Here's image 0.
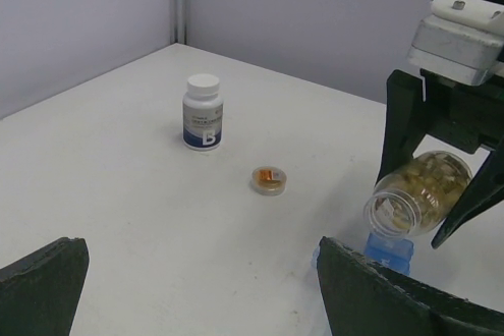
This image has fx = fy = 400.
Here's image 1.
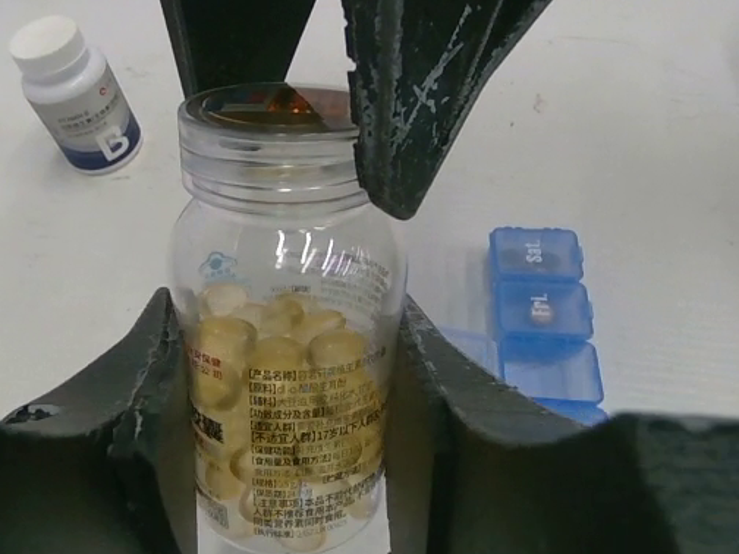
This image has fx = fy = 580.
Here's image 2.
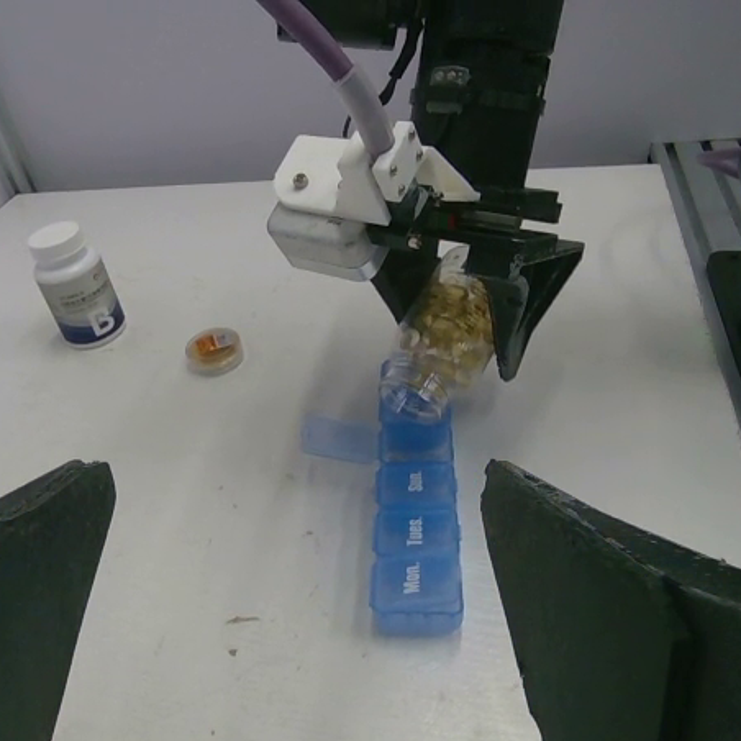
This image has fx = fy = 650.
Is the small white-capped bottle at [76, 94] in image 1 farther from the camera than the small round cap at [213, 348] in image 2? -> Nope.
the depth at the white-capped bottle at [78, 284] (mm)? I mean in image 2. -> 464 millimeters.
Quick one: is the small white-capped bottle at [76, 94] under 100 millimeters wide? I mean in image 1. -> Yep.
